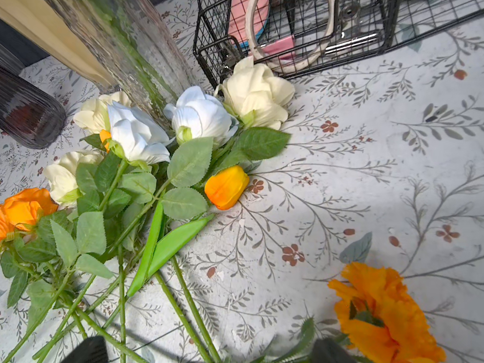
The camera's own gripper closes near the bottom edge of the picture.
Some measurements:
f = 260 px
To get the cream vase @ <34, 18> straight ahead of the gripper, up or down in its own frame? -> Up.
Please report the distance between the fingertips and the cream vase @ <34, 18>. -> 36.7 centimetres.
